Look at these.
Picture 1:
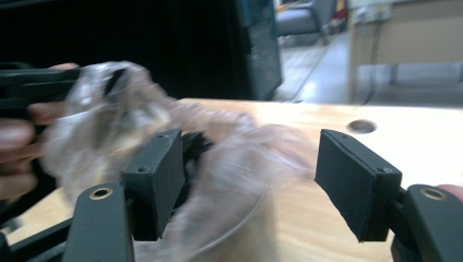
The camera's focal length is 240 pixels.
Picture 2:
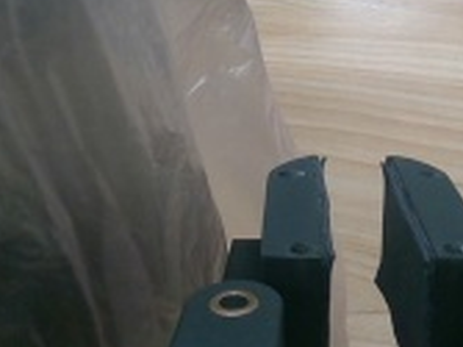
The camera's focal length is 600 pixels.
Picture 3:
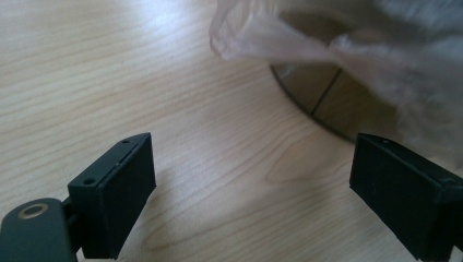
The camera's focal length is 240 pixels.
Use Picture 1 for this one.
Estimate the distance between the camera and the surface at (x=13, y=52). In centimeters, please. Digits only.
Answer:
88.7
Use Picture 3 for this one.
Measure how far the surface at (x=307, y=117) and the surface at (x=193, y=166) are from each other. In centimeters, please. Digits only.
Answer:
6.7
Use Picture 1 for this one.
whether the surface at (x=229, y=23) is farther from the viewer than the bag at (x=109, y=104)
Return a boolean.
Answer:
true
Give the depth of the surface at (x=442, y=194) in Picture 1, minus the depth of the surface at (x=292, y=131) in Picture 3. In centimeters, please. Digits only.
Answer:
-6.1
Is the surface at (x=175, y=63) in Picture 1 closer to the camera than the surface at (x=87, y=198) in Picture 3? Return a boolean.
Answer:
false
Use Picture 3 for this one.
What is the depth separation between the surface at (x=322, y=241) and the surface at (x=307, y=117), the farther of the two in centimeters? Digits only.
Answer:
2.9
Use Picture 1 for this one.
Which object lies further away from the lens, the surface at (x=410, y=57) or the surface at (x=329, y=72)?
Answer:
surface at (x=329, y=72)
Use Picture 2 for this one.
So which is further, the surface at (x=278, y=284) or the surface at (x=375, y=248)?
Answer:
surface at (x=375, y=248)
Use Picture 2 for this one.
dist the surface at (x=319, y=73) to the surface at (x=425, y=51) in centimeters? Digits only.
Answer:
4.7
